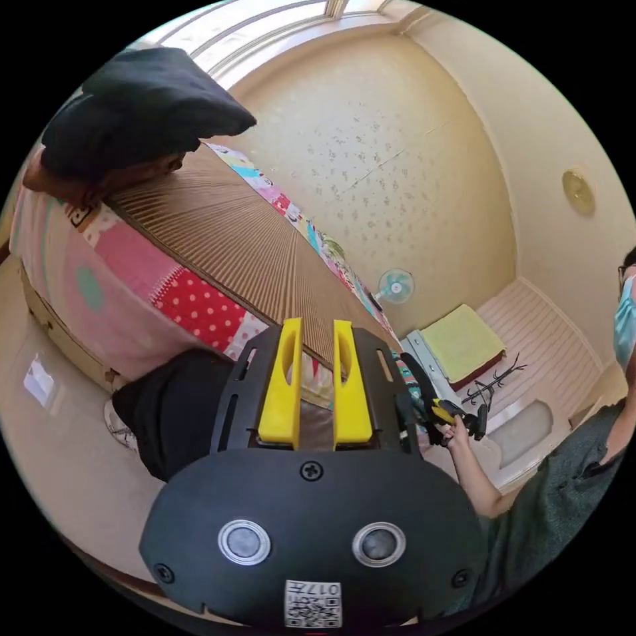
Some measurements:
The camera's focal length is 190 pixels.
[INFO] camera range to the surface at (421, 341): 10.1 feet.
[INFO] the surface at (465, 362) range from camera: 7.9 feet.
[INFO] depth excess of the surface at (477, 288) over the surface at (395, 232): 2.0 feet.
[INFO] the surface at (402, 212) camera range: 6.6 feet.
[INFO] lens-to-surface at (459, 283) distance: 9.0 feet.
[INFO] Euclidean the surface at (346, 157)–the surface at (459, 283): 9.0 feet.
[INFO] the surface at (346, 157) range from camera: 5.2 feet.
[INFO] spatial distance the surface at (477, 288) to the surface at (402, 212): 7.5 feet.
